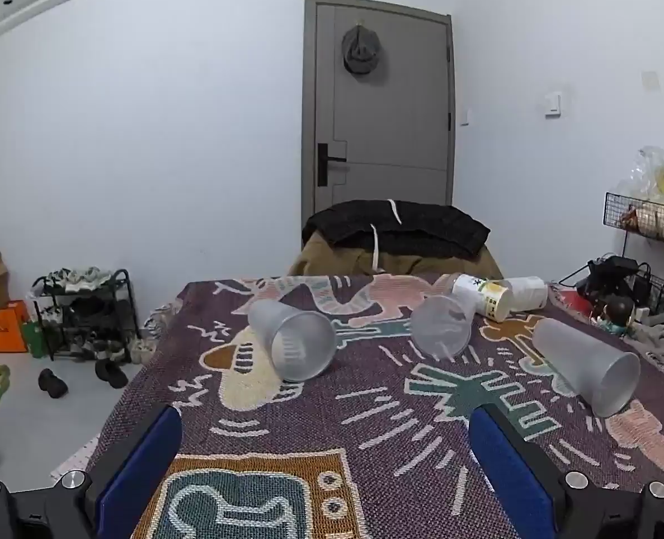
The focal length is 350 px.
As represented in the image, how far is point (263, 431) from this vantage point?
30.0cm

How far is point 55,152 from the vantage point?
145.0 cm

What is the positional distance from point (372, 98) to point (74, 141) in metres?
1.698

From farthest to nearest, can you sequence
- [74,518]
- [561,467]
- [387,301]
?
[387,301] → [561,467] → [74,518]

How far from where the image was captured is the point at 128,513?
58mm

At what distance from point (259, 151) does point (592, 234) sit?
1558mm

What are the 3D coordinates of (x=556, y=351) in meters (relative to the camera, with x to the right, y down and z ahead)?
(0.316, 0.106, 0.399)

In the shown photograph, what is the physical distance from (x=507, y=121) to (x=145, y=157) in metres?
1.812

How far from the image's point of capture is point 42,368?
1454mm

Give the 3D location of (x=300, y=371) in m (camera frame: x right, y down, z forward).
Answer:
(-0.037, 0.119, 0.390)

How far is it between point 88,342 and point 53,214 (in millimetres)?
806

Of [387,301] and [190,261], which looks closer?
[387,301]

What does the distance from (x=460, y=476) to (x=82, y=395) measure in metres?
1.782

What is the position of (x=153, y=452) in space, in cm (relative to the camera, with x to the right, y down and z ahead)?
(-4.9, 4.9, 7.6)

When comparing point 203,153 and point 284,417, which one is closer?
point 284,417

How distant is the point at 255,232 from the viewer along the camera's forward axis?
1823 millimetres

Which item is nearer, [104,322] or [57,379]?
[57,379]

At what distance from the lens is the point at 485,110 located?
149.1 cm

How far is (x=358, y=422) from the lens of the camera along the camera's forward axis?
31.8 cm

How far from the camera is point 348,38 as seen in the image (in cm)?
156.0

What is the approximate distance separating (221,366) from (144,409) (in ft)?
0.442

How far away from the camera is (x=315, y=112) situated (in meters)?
1.683

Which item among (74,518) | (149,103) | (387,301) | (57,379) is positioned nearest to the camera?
(74,518)
